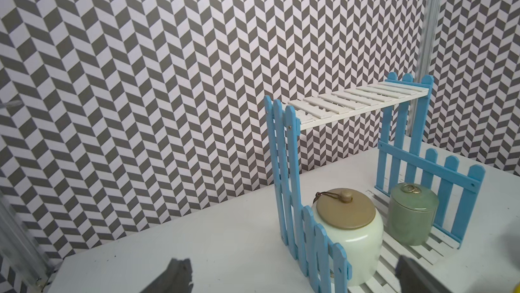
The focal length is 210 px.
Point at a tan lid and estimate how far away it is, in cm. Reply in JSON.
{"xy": [348, 212], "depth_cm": 36.0}
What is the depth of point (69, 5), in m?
0.382
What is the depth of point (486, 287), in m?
0.354
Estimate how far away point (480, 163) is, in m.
0.659
